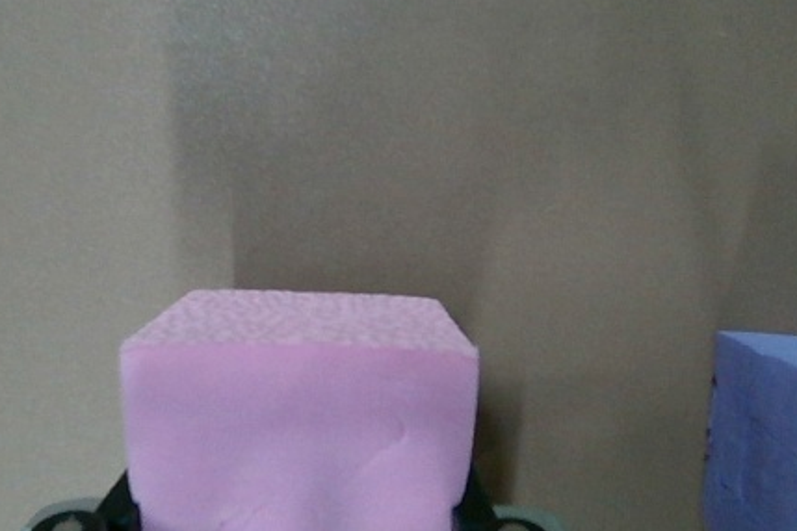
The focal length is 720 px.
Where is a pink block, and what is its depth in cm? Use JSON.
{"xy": [300, 426], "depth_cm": 11.8}
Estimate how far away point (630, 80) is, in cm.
19.9
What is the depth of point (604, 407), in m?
0.206
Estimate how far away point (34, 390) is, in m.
0.206
